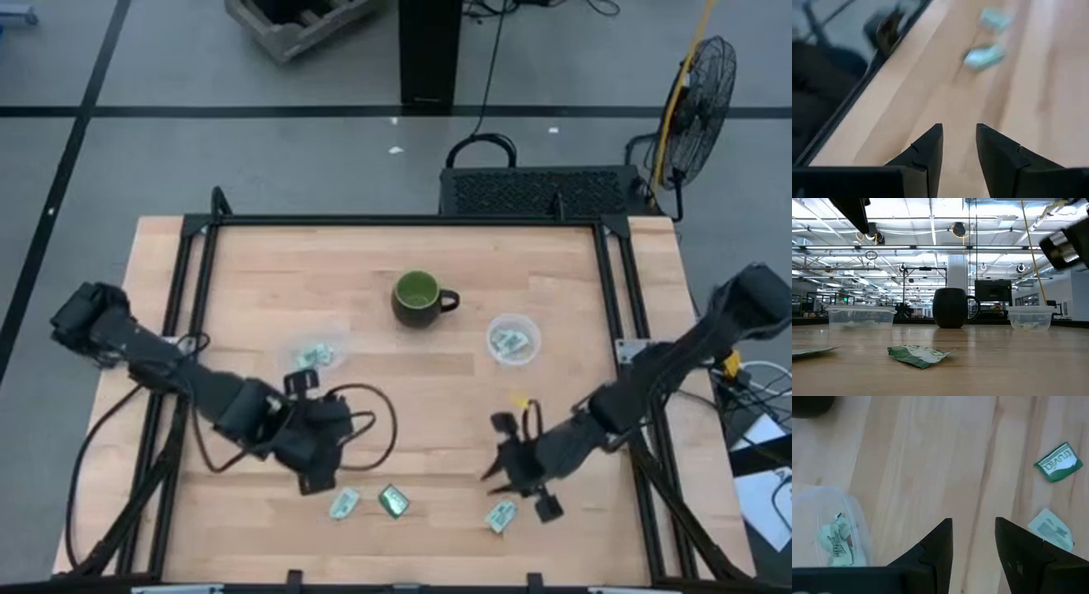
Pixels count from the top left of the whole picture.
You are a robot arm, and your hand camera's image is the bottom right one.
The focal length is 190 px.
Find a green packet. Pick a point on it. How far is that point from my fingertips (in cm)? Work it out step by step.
Where the fingertips would meet: pixel (972, 523), depth ≈ 11.0 cm
Green packet: pixel (1058, 462), depth ≈ 24.7 cm
Ahead = object depth − fingertip depth = 24.7 − 11.0 = 13.7 cm
Right of the fingertips ≈ 12.6 cm
Down from the fingertips ≈ -5.6 cm
Straight-line distance = √(ahead² + right² + down²) = √(13.7² + 12.6² + (-5.6)²) = 19.4 cm
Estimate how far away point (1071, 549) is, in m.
0.232
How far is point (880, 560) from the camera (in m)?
0.258
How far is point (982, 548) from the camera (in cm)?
24.7
